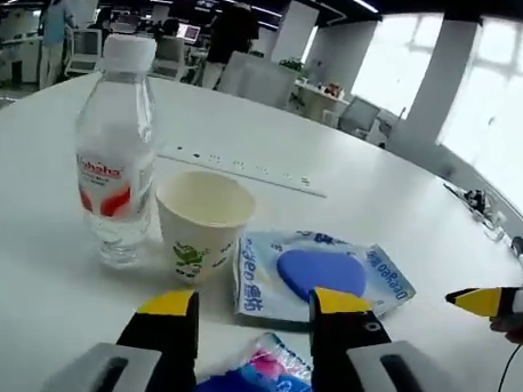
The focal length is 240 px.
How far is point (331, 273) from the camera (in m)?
0.238
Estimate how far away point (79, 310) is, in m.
0.130
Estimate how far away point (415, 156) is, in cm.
132.9
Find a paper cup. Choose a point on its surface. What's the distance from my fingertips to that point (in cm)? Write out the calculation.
Where the fingertips would meet: at (249, 279), depth ≈ 12.4 cm
Paper cup: at (204, 208), depth ≈ 19.8 cm
Forward = object depth - fingertip depth = 19.8 - 12.4 = 7.4 cm
Right of the fingertips ≈ -3.9 cm
Down from the fingertips ≈ -3.2 cm
Straight-line distance = √(forward² + right² + down²) = √(7.4² + (-3.9)² + (-3.2)²) = 9.0 cm
